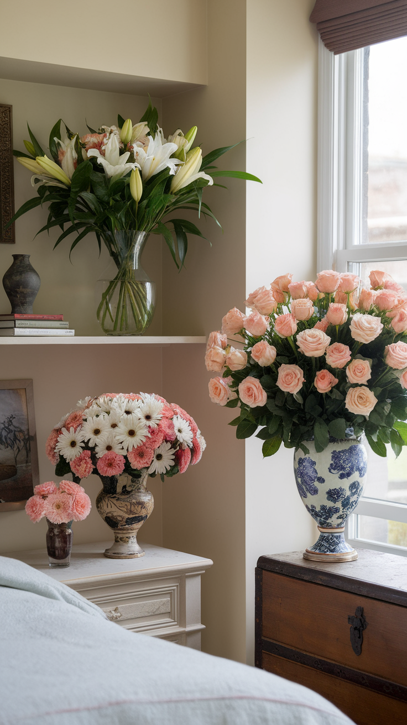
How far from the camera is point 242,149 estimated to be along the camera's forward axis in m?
2.30

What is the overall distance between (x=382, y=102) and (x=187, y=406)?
120cm

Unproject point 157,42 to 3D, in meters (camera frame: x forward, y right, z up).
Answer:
(2.34, -0.15, 1.04)

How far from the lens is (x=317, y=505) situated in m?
1.91

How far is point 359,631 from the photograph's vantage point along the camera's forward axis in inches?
68.3

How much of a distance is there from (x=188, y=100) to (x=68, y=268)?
73 cm

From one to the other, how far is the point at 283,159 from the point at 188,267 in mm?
493

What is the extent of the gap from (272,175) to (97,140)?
586 mm

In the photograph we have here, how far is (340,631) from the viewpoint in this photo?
1.79 metres

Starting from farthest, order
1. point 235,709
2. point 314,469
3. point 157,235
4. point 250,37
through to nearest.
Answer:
1. point 157,235
2. point 250,37
3. point 314,469
4. point 235,709

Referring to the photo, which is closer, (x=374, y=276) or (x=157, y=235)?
(x=374, y=276)

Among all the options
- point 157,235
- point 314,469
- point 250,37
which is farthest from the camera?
point 157,235

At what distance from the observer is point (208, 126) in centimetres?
244

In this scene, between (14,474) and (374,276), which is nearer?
(374,276)

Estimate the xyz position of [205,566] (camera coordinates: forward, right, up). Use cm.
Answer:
(217, 1, -61)

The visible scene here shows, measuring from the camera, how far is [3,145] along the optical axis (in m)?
2.32

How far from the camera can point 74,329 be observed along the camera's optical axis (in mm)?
2469

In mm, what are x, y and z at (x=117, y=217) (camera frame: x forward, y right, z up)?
(2182, -261, 441)

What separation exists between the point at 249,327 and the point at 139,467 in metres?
0.52

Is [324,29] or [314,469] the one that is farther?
[324,29]

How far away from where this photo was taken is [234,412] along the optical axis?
7.72ft

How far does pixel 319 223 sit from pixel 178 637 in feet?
4.62

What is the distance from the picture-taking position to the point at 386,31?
221 centimetres
